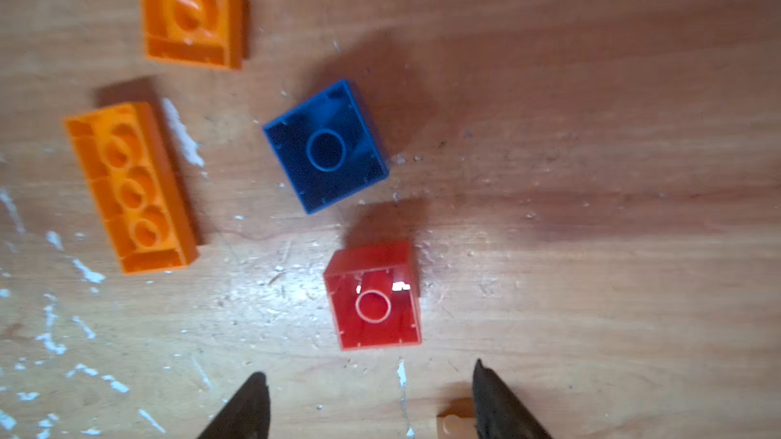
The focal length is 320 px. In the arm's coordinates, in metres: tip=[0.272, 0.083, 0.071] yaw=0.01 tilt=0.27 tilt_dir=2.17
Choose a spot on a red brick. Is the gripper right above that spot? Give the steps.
Red brick: at (372, 294)
Spot straight below the gripper: (385, 325)
Error right in the image: about -0.006 m
Error up in the image: about 0.010 m
Image right, in the arm's axes = (cos(yaw), sin(yaw)) = (cos(0.01), sin(0.01)) = (1.000, 0.010)
Image up, in the arm's axes = (-sin(yaw), cos(yaw)) = (-0.010, 1.000)
Move = error right * image right + error up * image up = -0.006 * (1.000, 0.010) + 0.010 * (-0.010, 1.000) = (-0.006, 0.010) m
Goal = tip + move = (0.272, 0.083) + (-0.006, 0.010) = (0.266, 0.093) m
Length of the move = sqrt((-0.006)^2 + 0.010^2) = 0.012 m
Lined up (within 0.02 m)? 0.012 < 0.02, so yes
